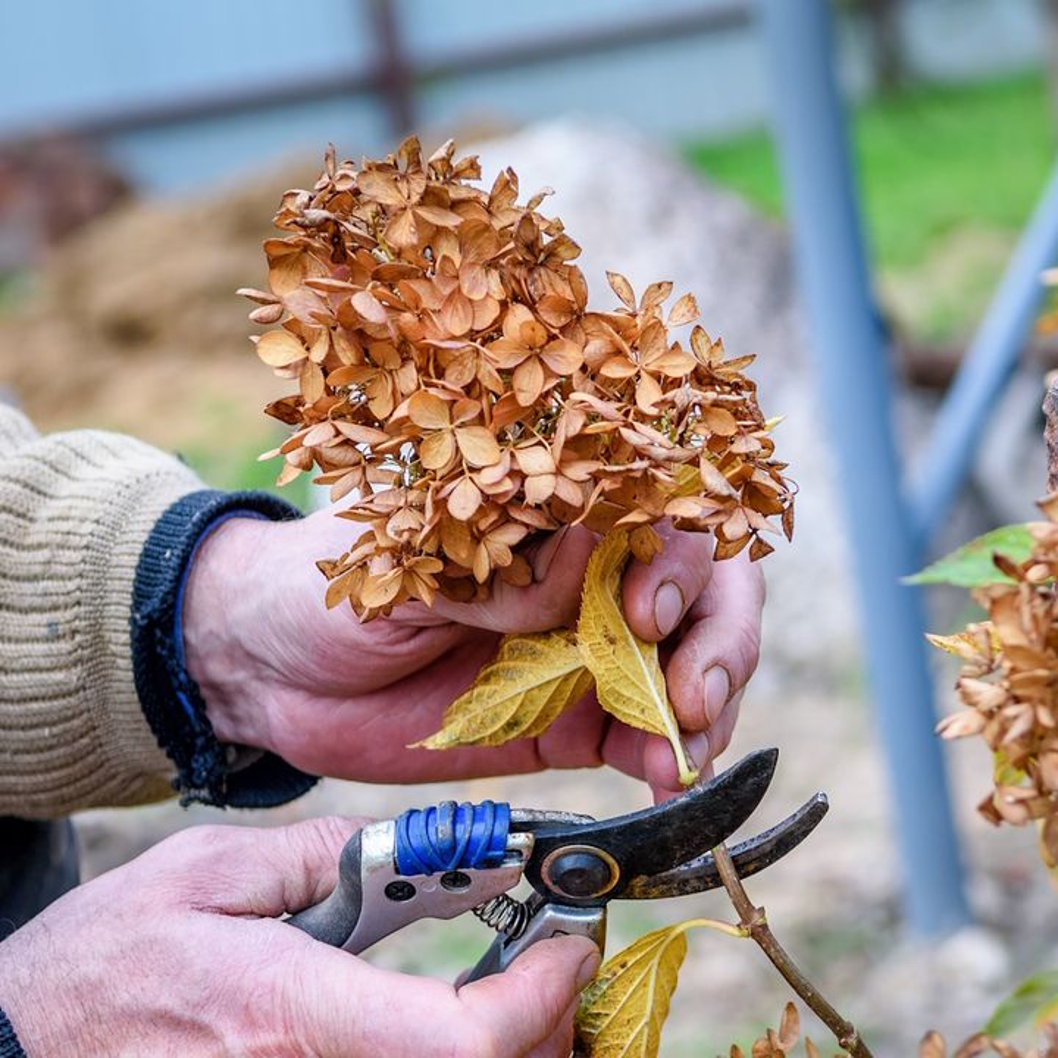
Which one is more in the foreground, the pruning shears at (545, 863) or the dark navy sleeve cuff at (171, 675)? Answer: Should be the pruning shears.
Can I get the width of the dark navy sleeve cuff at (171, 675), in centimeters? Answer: My estimate is 9.7 cm.
